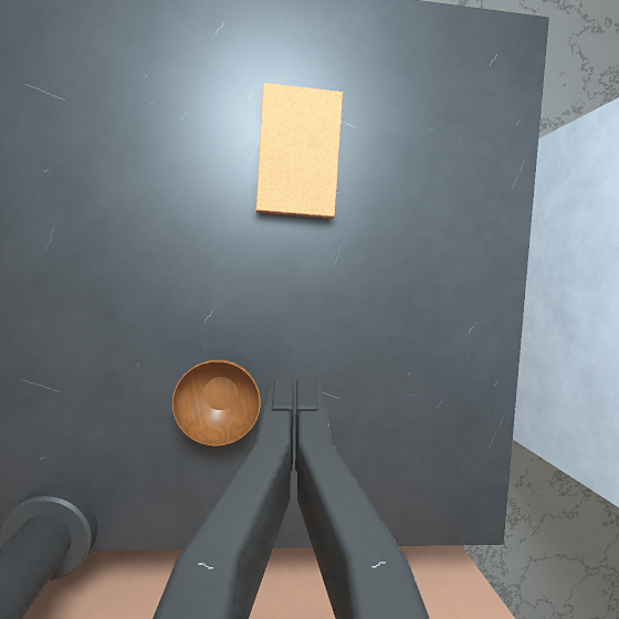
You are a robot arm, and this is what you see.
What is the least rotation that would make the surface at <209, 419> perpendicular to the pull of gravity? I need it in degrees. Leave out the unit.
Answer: 40
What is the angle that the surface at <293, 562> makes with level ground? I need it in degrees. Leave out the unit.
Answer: 90
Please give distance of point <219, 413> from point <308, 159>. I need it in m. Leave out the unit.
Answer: 0.282
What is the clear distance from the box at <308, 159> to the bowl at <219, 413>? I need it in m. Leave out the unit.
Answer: 0.155
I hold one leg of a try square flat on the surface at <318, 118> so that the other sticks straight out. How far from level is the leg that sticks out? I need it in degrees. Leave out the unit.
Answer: 90
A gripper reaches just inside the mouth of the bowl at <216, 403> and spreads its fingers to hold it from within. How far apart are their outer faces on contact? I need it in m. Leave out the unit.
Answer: 0.083
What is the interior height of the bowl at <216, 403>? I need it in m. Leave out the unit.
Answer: 0.036
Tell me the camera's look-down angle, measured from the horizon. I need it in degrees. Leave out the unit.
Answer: 83
